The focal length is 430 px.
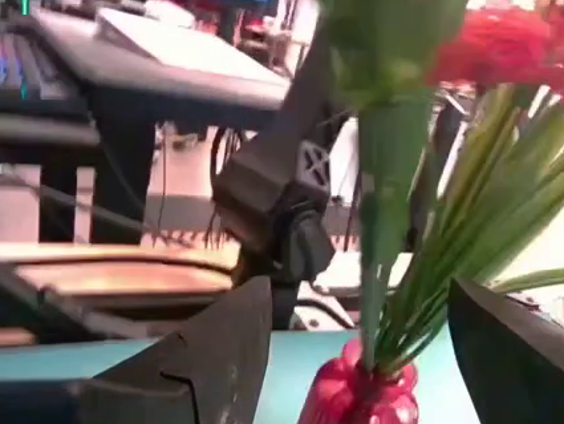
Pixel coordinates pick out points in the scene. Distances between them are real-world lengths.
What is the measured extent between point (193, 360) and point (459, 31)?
0.098m

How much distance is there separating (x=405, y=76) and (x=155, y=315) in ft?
1.017

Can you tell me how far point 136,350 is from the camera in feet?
0.992

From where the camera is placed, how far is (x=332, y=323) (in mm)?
381

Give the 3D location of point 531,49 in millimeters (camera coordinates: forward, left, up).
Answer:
(106, -65, 42)

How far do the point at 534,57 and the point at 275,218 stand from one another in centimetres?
22.2

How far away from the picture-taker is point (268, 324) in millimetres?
101

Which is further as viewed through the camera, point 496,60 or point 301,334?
point 301,334

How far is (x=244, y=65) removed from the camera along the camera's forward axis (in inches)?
35.43

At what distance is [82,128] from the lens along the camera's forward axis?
587 millimetres

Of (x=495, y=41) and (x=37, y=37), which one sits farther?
(x=37, y=37)

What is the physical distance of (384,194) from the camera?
0.126 m

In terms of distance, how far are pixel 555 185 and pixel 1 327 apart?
1.126 feet

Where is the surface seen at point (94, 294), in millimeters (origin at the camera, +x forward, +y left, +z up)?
(365, 152, -68)

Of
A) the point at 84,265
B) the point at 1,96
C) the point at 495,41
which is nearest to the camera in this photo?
the point at 495,41

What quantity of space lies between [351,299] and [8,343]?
0.289 metres

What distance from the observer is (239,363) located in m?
0.078

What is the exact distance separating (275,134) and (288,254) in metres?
0.090

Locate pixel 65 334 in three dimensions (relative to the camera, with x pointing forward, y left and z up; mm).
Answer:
(290, 140, -80)

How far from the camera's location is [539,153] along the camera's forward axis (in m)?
0.120

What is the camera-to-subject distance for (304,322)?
37.3 centimetres

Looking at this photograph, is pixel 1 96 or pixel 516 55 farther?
pixel 1 96

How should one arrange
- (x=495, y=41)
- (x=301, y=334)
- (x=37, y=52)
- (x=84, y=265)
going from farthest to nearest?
(x=37, y=52) → (x=84, y=265) → (x=301, y=334) → (x=495, y=41)
